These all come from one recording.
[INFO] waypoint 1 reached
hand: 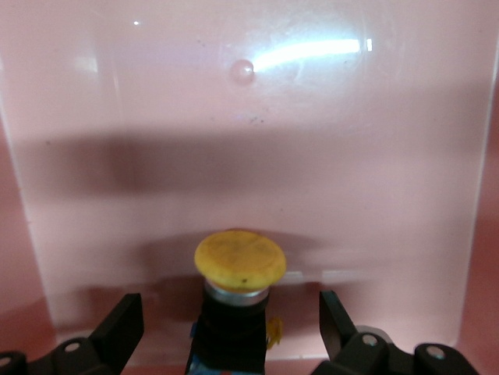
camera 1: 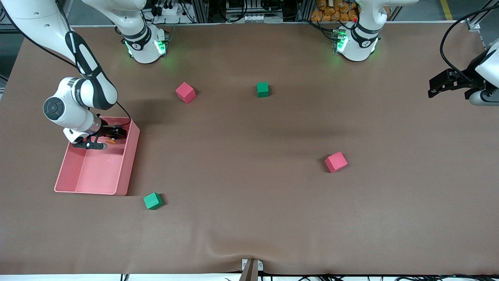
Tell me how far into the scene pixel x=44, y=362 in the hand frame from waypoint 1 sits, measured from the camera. The distance from the camera to pixel x=44, y=362 in the hand frame from waypoint 1 is 101 mm.
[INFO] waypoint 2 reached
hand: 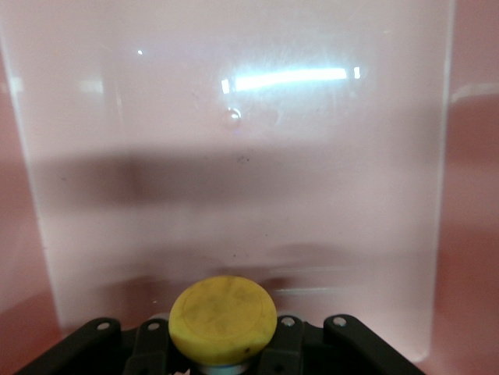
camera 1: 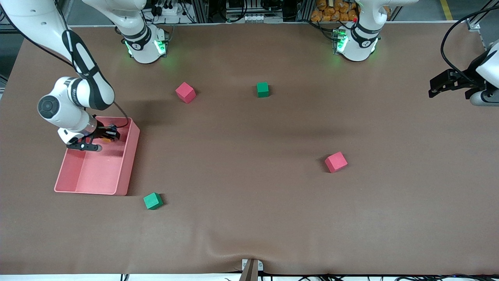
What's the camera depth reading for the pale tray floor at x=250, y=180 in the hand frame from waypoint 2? The picture puts the pale tray floor at x=250, y=180 in the hand frame from waypoint 2 at a depth of 158 mm.
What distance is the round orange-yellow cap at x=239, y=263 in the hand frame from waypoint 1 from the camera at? Judging by eye, the round orange-yellow cap at x=239, y=263 in the hand frame from waypoint 1 is 126 mm from the camera.
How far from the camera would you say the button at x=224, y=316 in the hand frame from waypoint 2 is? The distance from the camera to the button at x=224, y=316 in the hand frame from waypoint 2 is 101 mm.
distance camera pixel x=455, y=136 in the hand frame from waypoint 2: In camera coordinates, pixel x=455, y=136 in the hand frame from waypoint 2 has a depth of 144 mm.
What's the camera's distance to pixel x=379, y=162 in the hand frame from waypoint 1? From where the picture was taken, pixel x=379, y=162 in the hand frame from waypoint 1 is about 136 mm away.
